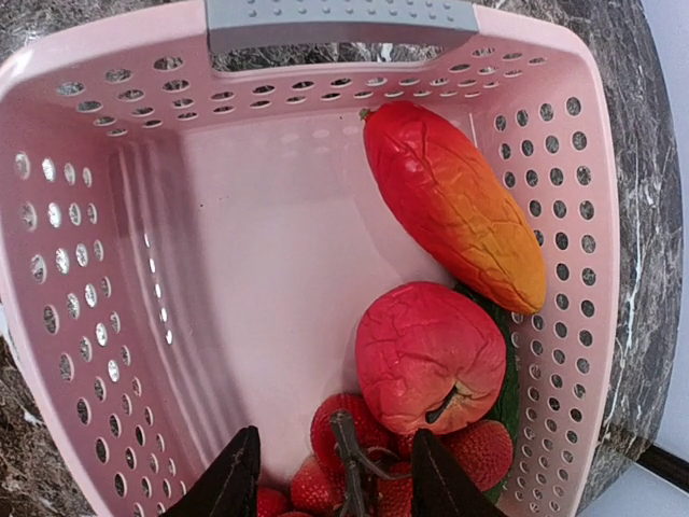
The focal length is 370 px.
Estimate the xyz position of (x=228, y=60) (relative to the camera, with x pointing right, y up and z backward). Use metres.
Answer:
(-0.049, 0.092, -0.151)

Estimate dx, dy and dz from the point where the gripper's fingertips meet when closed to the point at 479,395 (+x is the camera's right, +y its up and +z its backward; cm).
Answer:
(5.8, -0.3, -4.1)

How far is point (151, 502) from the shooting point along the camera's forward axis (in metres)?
0.11

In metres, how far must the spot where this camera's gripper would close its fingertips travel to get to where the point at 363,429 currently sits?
0.05

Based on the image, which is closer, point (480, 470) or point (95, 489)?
point (95, 489)

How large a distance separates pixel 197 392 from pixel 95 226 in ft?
0.30

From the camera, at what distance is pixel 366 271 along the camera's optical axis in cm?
17.8

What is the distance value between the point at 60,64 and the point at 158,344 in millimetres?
127

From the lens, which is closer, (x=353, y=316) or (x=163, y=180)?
(x=163, y=180)

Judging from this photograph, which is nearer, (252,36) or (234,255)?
(252,36)

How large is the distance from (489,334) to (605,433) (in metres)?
0.32

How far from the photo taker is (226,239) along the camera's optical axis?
0.16 meters

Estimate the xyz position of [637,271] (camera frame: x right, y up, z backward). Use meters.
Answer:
(0.282, -0.012, -0.263)

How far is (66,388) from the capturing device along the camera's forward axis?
0.08m

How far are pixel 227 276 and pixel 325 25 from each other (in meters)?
0.11

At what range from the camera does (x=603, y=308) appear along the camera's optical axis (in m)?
0.13

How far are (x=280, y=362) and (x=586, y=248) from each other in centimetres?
15.1

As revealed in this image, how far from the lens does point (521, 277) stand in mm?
144

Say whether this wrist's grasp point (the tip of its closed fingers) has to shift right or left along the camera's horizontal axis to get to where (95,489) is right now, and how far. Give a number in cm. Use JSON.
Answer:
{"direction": "left", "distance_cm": 7.1}

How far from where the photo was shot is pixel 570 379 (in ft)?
0.50

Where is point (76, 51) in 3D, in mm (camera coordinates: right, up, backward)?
(-63, 51, -65)

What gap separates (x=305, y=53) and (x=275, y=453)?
0.673 ft

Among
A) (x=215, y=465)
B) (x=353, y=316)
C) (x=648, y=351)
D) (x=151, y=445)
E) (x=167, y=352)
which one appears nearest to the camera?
(x=215, y=465)

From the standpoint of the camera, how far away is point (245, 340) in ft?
0.55

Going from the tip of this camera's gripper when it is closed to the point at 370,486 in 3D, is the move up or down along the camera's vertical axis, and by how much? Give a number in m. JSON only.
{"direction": "down", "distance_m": 0.044}

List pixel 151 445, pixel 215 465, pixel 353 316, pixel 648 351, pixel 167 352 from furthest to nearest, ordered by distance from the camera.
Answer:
1. pixel 648 351
2. pixel 353 316
3. pixel 167 352
4. pixel 151 445
5. pixel 215 465

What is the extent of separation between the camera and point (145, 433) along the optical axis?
0.13 m
